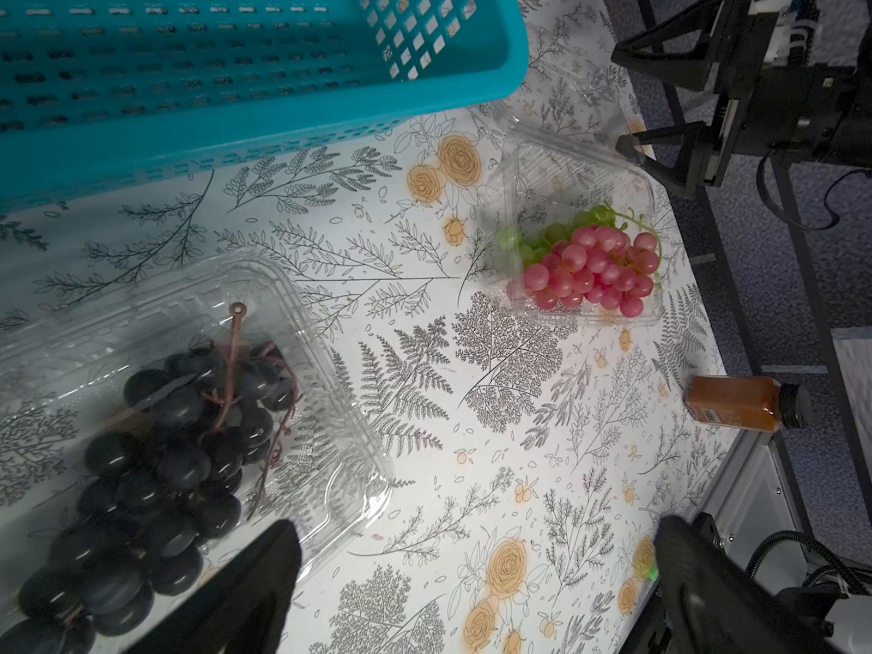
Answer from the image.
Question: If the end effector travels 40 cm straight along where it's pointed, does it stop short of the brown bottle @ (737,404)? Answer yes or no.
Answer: no

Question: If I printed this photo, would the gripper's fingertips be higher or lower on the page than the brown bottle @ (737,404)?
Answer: lower

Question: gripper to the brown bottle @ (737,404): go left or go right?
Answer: right

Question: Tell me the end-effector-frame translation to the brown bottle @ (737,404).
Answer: 28.5 cm to the right, 16.2 cm down, 25.5 cm forward

